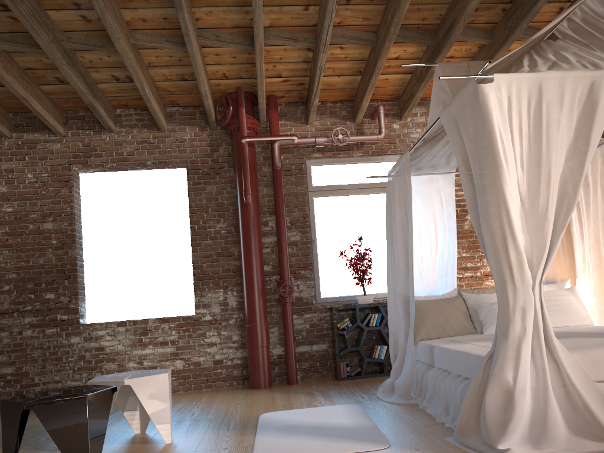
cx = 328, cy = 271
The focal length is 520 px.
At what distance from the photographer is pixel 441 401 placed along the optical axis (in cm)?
378

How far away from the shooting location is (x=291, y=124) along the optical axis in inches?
251

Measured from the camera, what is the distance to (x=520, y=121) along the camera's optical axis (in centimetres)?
294

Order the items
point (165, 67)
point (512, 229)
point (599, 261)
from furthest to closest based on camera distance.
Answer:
point (165, 67), point (599, 261), point (512, 229)

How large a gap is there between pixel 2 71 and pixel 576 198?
4.88m

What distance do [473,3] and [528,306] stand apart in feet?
9.03

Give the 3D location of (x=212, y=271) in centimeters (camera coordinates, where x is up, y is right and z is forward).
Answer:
(0, -137, 613)

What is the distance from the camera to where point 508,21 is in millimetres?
4818

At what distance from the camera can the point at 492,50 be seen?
17.0 ft

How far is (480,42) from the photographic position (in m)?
5.15

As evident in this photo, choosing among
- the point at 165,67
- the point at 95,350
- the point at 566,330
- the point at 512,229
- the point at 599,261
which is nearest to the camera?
the point at 512,229

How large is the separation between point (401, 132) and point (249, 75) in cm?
202

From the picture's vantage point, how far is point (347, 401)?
4.63 m

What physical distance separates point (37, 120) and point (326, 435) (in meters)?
5.11

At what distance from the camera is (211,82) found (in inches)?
225

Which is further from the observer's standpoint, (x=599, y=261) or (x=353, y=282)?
(x=353, y=282)

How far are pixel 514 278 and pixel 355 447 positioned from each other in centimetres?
136

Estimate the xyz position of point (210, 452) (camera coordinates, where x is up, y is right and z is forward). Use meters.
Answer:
(-1.16, -0.74, 3.33)

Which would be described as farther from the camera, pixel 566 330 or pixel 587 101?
pixel 566 330

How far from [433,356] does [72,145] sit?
4.78 meters

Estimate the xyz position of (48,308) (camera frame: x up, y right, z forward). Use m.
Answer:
(-0.42, -3.18, 5.91)

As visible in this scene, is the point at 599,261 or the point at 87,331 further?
the point at 87,331

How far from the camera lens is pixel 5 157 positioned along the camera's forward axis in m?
5.97
